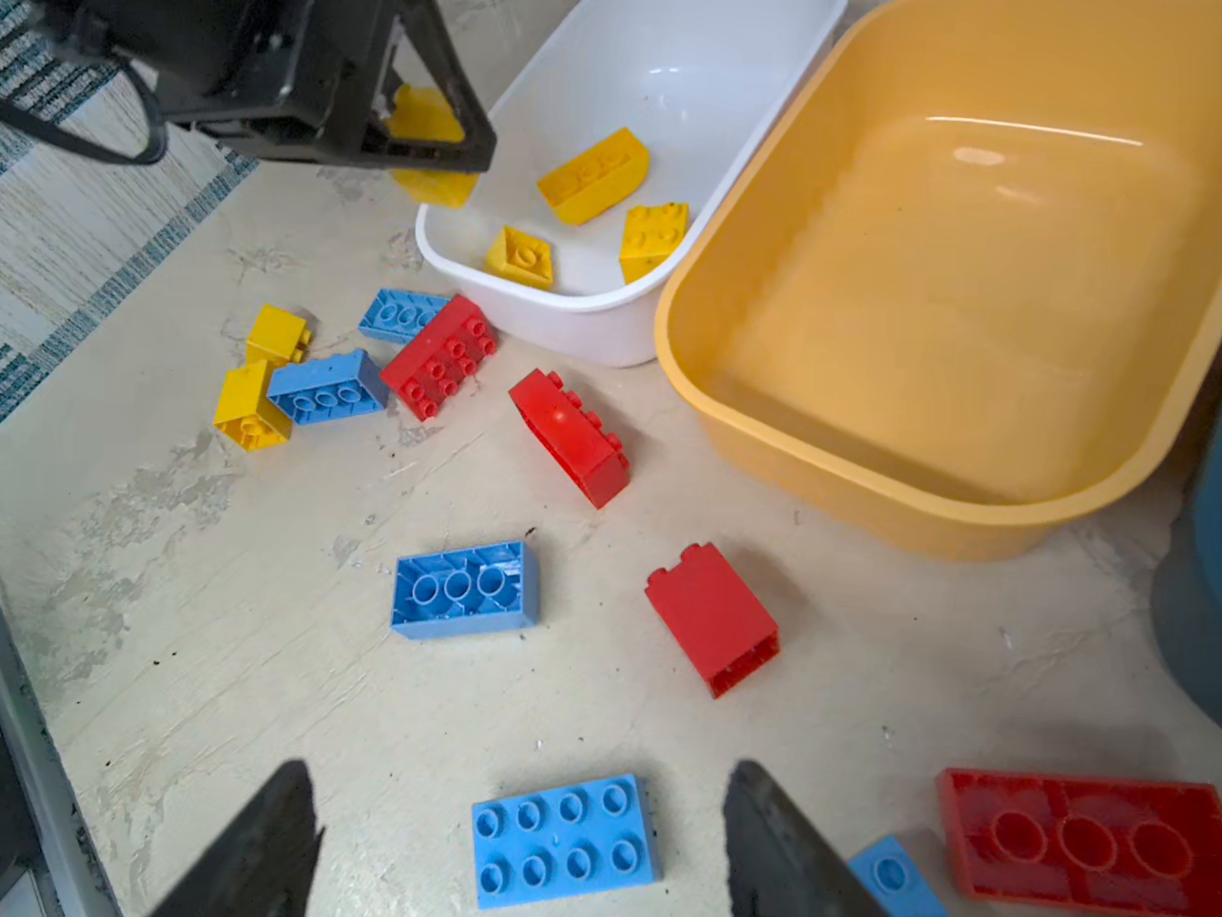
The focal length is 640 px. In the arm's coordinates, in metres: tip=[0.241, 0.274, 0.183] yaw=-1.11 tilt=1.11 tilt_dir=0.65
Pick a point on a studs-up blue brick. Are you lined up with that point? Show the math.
Studs-up blue brick: at (882, 867)
Going straight down, the gripper lands at: (685, 883)
Error right in the image ≈ 0.063 m
Error up in the image ≈ 0.003 m
Image right, in the arm's axes = (cos(yaw), sin(yaw)) = (cos(-1.11), sin(-1.11)) = (0.445, -0.896)
Image up, in the arm's axes = (-sin(yaw), cos(yaw)) = (0.896, 0.445)
Move = error right × image right + error up × image up = 0.063 × (0.445, -0.896) + 0.003 × (0.896, 0.445) = (0.031, -0.055) m
Goal = tip + move = (0.241, 0.274) + (0.031, -0.055) = (0.272, 0.219) m
Length of the move = √(0.031² + (-0.055)²) = 0.063 m
Lined up (within 0.02 m)? 0.063 ≥ 0.02, so no
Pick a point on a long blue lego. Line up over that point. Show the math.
Long blue lego: at (558, 843)
Going straight down, the gripper lands at: (685, 883)
Error right in the image ≈ -0.040 m
Error up in the image ≈ 0.011 m
Image right, in the arm's axes = (cos(yaw), sin(yaw)) = (cos(-1.11), sin(-1.11)) = (0.445, -0.896)
Image up, in the arm's axes = (-sin(yaw), cos(yaw)) = (0.896, 0.445)
Move = error right × image right + error up × image up = -0.040 × (0.445, -0.896) + 0.011 × (0.896, 0.445) = (-0.008, 0.041) m
Goal = tip + move = (0.241, 0.274) + (-0.008, 0.041) = (0.233, 0.315) m
Length of the move = √((-0.008)² + 0.041²) = 0.042 m
Lined up before the move (within 0.02 m)? 0.042 ≥ 0.02, so no
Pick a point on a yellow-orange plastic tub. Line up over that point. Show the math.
Yellow-orange plastic tub: at (958, 288)
Going straight down, the gripper lands at: (685, 883)
Error right in the image ≈ 0.154 m
Error up in the image ≈ 0.214 m
Image right, in the arm's axes = (cos(yaw), sin(yaw)) = (cos(-1.11), sin(-1.11)) = (0.445, -0.896)
Image up, in the arm's axes = (-sin(yaw), cos(yaw)) = (0.896, 0.445)
Move = error right × image right + error up × image up = 0.154 × (0.445, -0.896) + 0.214 × (0.896, 0.445) = (0.260, -0.043) m
Goal = tip + move = (0.241, 0.274) + (0.260, -0.043) = (0.501, 0.231) m
Length of the move = √(0.260² + (-0.043)²) = 0.264 m
Lined up before the move (within 0.02 m)? 0.264 ≥ 0.02, so no
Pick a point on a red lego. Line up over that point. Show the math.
Red lego: at (1122, 847)
Going straight down, the gripper lands at: (685, 883)
Error right in the image ≈ 0.125 m
Error up in the image ≈ 0.007 m
Image right, in the arm's axes = (cos(yaw), sin(yaw)) = (cos(-1.11), sin(-1.11)) = (0.445, -0.896)
Image up, in the arm's axes = (-sin(yaw), cos(yaw)) = (0.896, 0.445)
Move = error right × image right + error up × image up = 0.125 × (0.445, -0.896) + 0.007 × (0.896, 0.445) = (0.062, -0.109) m
Goal = tip + move = (0.241, 0.274) + (0.062, -0.109) = (0.303, 0.165) m
Length of the move = √(0.062² + (-0.109)²) = 0.125 m
Lined up before the move (within 0.02 m)? 0.125 ≥ 0.02, so no
